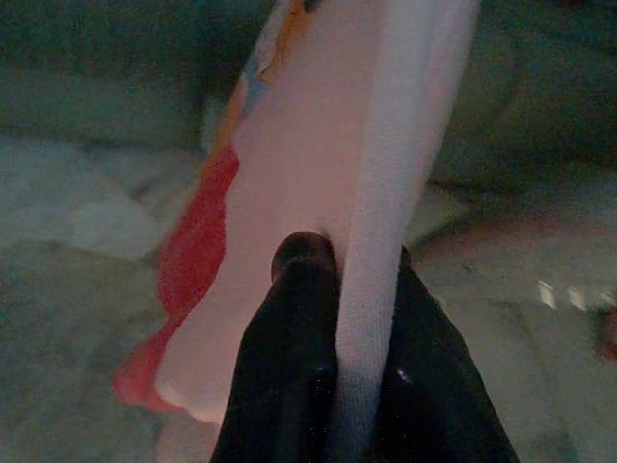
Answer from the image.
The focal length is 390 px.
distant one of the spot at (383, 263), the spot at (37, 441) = the spot at (37, 441)
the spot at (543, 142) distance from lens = 87.6 cm
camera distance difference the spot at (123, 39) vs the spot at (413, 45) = 45.8 cm
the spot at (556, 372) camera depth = 92.7 cm
